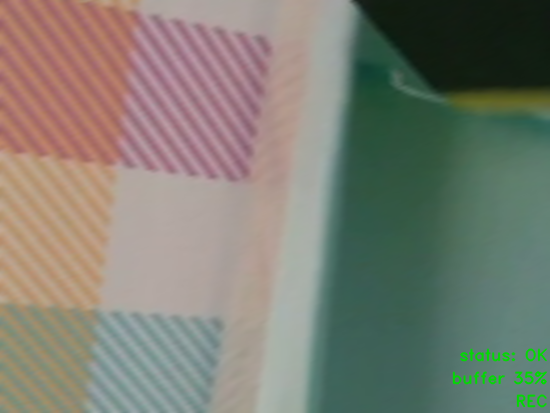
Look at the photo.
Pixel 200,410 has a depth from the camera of 52.9 cm.
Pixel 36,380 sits 49.3 cm from the camera.
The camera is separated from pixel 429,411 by 13.7 cm.
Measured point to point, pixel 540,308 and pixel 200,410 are 40.7 cm apart.
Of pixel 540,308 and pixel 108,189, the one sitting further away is pixel 108,189.
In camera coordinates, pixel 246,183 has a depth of 51.1 cm.
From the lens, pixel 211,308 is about 51.9 cm away.
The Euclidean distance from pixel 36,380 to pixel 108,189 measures 12.3 cm.
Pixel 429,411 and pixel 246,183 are 38.0 cm apart.
